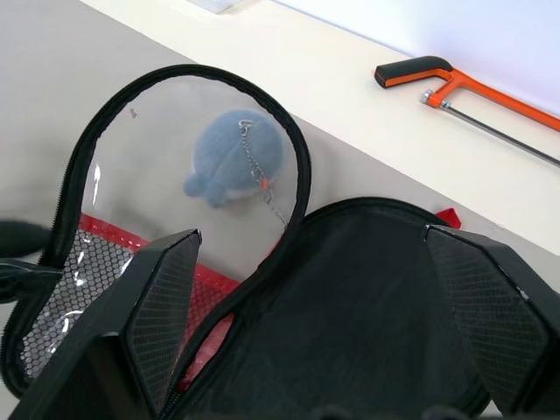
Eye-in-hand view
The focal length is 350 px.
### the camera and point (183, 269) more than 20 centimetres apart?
Nope.

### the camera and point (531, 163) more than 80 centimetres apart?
Nope.

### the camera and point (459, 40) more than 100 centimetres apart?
Nope.

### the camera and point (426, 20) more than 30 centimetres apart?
Yep.

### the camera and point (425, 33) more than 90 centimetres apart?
Nope.

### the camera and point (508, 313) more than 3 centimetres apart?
Yep.

